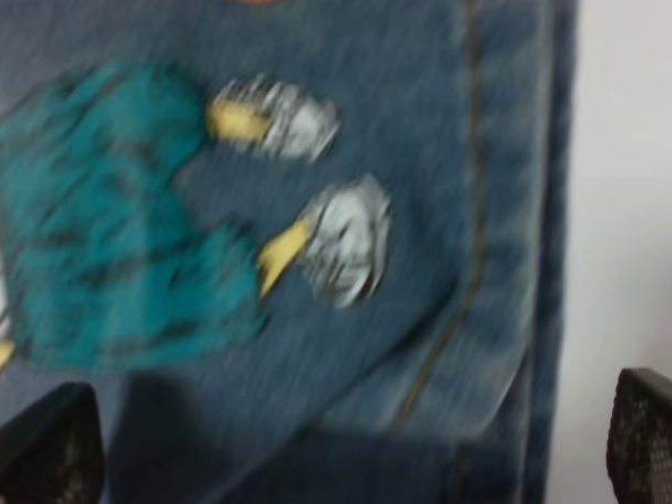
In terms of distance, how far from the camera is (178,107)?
0.14 metres

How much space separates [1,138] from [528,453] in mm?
144

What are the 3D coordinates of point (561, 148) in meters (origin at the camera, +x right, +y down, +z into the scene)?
(0.054, -0.025, 0.161)

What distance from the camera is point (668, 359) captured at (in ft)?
0.58

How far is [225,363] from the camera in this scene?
13.2 cm

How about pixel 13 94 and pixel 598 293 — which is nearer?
pixel 13 94

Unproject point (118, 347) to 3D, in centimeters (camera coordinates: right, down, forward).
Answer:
(-4.4, 1.9, 13.5)

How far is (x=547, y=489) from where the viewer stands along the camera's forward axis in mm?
179

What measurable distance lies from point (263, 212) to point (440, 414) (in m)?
0.05

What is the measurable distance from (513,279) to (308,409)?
0.160 ft

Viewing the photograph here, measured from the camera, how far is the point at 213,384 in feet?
0.43

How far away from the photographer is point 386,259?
136 millimetres

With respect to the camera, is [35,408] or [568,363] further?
[568,363]

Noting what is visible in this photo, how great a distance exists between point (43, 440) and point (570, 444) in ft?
0.44

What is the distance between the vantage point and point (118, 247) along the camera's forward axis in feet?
0.44

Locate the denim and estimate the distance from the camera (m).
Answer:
(422,155), 0.144 m

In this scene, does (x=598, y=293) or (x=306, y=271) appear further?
(x=598, y=293)

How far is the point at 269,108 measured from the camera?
0.464ft
